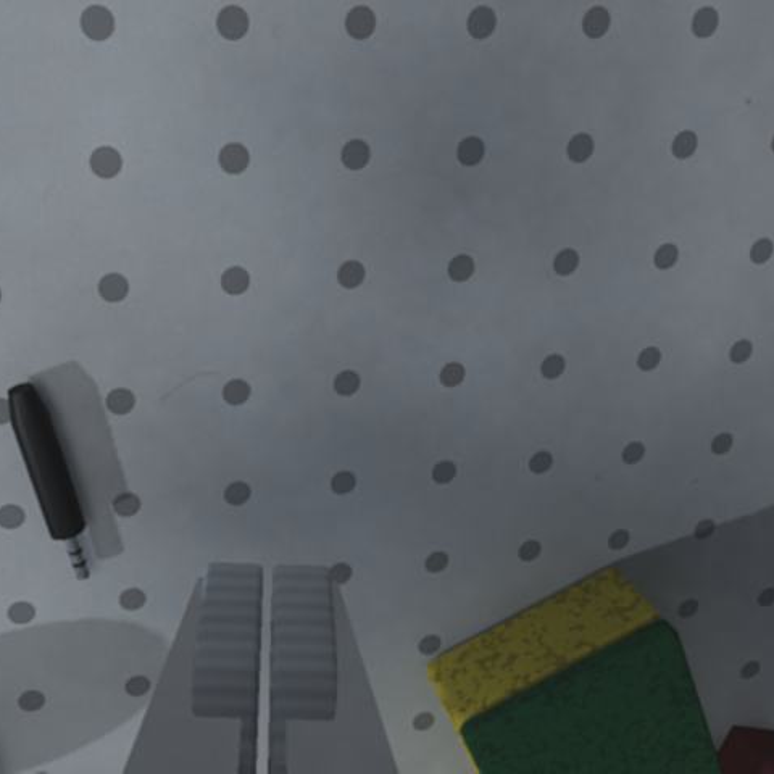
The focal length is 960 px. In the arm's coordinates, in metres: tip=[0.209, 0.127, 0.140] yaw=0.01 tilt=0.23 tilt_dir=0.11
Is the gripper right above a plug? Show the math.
Plug: pixel (47, 471)
Where the gripper would land: (156, 298)
Gap right in the picture: about -0.026 m
Gap up in the picture: about -0.037 m
Picture right, in the arm's axes = (cos(yaw), sin(yaw)) = (cos(0.01), sin(0.01)) = (1.000, 0.010)
Picture up, in the arm's axes = (-sin(yaw), cos(yaw)) = (-0.010, 1.000)
Move = gap right * picture right + gap up * picture up = -0.026 * (1.000, 0.010) + (-0.037) * (-0.010, 1.000) = (-0.026, -0.037) m
Target = tip + move = (0.209, 0.127) + (-0.026, -0.037) = (0.183, 0.090) m
Length of the move = sqrt((-0.026)^2 + (-0.037)^2) = 0.045 m
Lined up (within 0.02 m)? 0.045 >= 0.02, so no
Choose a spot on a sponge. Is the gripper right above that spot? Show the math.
Sponge: pixel (578, 689)
Where the gripper would land: (156, 298)
Gap right in the picture: about 0.103 m
Gap up in the picture: about -0.099 m
Picture right, in the arm's axes = (cos(yaw), sin(yaw)) = (cos(0.01), sin(0.01)) = (1.000, 0.010)
Picture up, in the arm's axes = (-sin(yaw), cos(yaw)) = (-0.010, 1.000)
Move = gap right * picture right + gap up * picture up = 0.103 * (1.000, 0.010) + (-0.099) * (-0.010, 1.000) = (0.104, -0.098) m
Target = tip + move = (0.209, 0.127) + (0.104, -0.098) = (0.313, 0.029) m
Length of the move = sqrt(0.104^2 + (-0.098)^2) = 0.143 m
Lined up (within 0.02 m)? 0.143 >= 0.02, so no
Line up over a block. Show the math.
Block: pixel (753, 752)
Where the gripper would land: (156, 298)
Gap right in the picture: about 0.182 m
Gap up in the picture: about -0.152 m
Picture right, in the arm's axes = (cos(yaw), sin(yaw)) = (cos(0.01), sin(0.01)) = (1.000, 0.010)
Picture up, in the arm's axes = (-sin(yaw), cos(yaw)) = (-0.010, 1.000)
Move = gap right * picture right + gap up * picture up = 0.182 * (1.000, 0.010) + (-0.152) * (-0.010, 1.000) = (0.184, -0.150) m
Target = tip + move = (0.209, 0.127) + (0.184, -0.150) = (0.393, -0.023) m
Length of the move = sqrt(0.184^2 + (-0.150)^2) = 0.237 m
Lined up already (within 0.02 m)? 0.237 >= 0.02, so no
